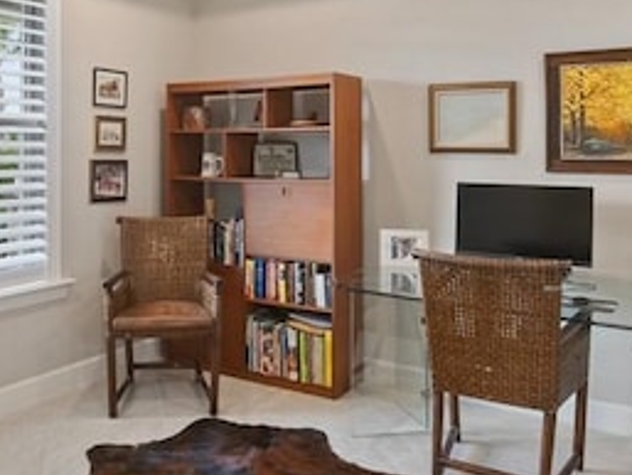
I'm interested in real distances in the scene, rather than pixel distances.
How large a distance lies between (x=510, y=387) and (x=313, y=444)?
1.02 m

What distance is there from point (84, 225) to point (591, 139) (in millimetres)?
2813

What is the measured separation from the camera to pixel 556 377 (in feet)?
9.40

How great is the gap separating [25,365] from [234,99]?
2.04m

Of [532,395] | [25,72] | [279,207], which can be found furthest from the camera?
[279,207]

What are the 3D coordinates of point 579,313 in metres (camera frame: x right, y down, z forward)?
(1.03, 0.29, 3.06)

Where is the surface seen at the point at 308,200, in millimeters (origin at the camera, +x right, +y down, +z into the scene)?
(-64, -230, 4102)

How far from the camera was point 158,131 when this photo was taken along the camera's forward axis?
178 inches

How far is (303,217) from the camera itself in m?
4.13

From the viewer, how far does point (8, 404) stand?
3.60 m

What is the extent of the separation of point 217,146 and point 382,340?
1.61 meters

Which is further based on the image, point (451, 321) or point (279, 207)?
point (279, 207)

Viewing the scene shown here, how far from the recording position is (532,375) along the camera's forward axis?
2.87 meters

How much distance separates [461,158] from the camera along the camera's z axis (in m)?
4.08

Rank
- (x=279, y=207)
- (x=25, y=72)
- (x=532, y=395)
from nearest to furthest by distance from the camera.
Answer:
(x=532, y=395) < (x=25, y=72) < (x=279, y=207)

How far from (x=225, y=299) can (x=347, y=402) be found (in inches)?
38.5

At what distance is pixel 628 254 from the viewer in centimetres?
376

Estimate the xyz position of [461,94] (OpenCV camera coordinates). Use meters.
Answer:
(0.80, -0.82, 4.03)

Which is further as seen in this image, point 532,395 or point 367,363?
point 367,363

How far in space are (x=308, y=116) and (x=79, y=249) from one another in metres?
1.59

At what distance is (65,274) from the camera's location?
155 inches

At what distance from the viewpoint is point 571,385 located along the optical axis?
3071 millimetres
